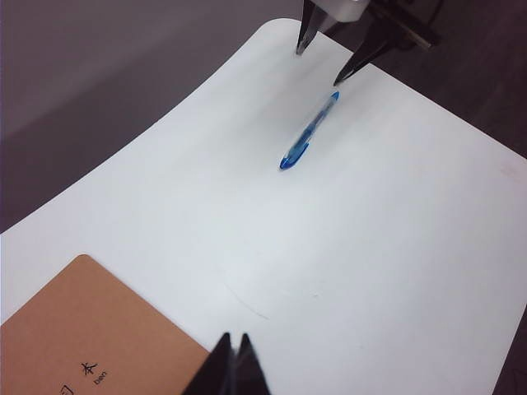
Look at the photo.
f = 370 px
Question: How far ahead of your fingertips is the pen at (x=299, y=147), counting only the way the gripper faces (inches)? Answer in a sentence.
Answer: Measured along the approach axis, the fingertips are short of the pen at (x=299, y=147) by 14.2 in.

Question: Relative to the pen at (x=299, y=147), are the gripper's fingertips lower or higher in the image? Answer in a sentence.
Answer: In the image, the gripper's fingertips appear lower than the pen at (x=299, y=147).

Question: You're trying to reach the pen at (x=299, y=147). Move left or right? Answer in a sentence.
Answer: Aligning the TCP with the pen at (x=299, y=147) requires a shift to the right.

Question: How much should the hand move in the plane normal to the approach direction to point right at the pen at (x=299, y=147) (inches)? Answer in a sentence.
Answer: The in-plane displacement from the gripper axis to the pen at (x=299, y=147) amounts to 1.6 in to the right and 3.4 in down.

